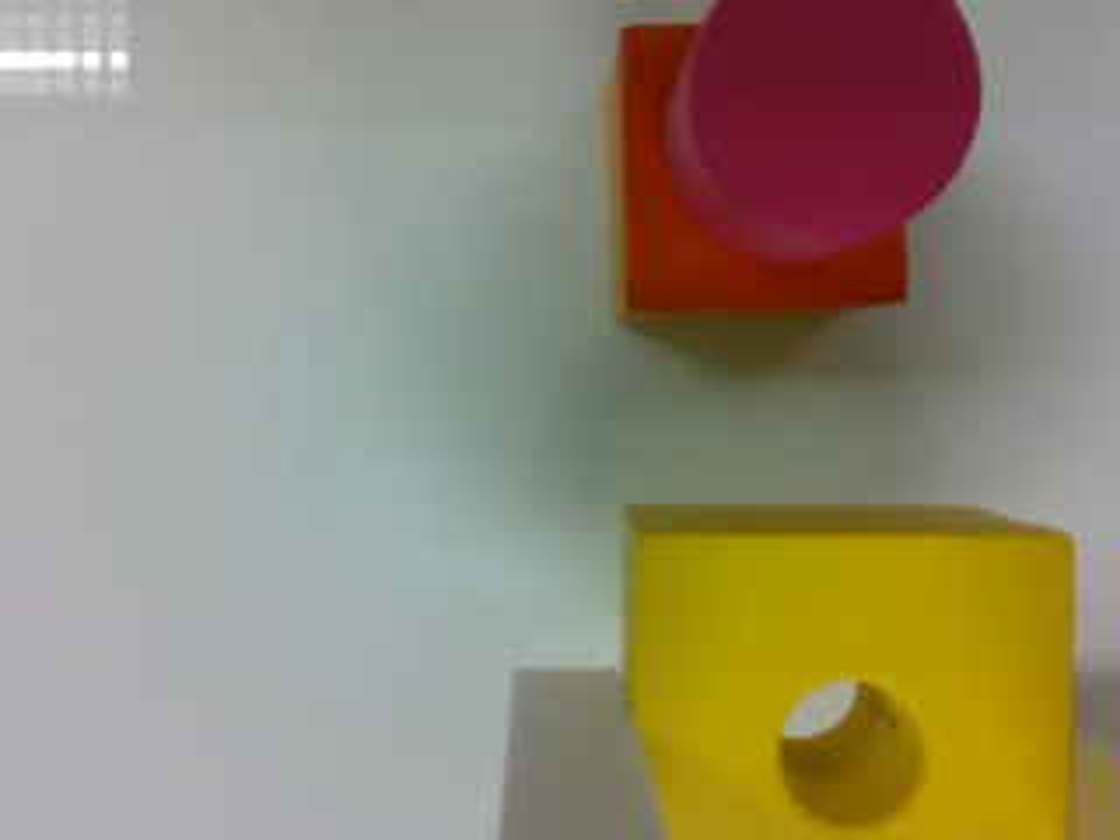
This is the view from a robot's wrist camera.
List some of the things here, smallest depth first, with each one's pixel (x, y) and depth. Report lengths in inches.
- pink cylinder: [796, 131], 5.0 in
- red block: [666, 264], 6.1 in

